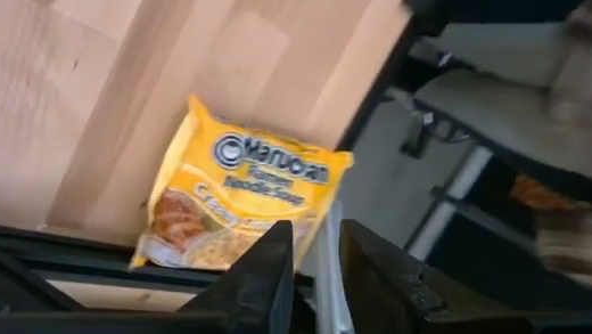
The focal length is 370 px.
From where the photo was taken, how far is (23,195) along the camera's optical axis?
0.673ft

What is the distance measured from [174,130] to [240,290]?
193 millimetres

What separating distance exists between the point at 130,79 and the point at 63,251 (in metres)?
0.112

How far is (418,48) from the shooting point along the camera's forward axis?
12.73 inches

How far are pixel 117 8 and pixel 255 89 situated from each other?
0.097 metres

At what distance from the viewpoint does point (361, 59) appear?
11.55 inches

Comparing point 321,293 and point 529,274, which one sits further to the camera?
point 529,274

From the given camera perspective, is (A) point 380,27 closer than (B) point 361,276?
No

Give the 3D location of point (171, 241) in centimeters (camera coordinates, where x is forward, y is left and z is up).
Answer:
(23.9, 8.2, -4.9)

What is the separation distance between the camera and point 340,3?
10.34 inches

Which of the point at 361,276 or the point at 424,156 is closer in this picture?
the point at 361,276

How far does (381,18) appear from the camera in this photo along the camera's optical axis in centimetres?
28.7

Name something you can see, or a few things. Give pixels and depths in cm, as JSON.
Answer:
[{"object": "wooden table", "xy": [54, 67], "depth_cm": 18.8}, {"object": "yellow Maruchan packet", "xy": [240, 193], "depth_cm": 24.5}, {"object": "black frame rail", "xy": [19, 250], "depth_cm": 19.9}]

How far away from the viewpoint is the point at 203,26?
0.719 ft

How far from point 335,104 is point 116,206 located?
0.179 metres

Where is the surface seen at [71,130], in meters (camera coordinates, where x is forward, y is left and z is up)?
(0.205, 0.128, 0.021)

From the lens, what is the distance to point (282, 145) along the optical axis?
25.5 centimetres

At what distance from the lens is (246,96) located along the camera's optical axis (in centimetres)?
25.4
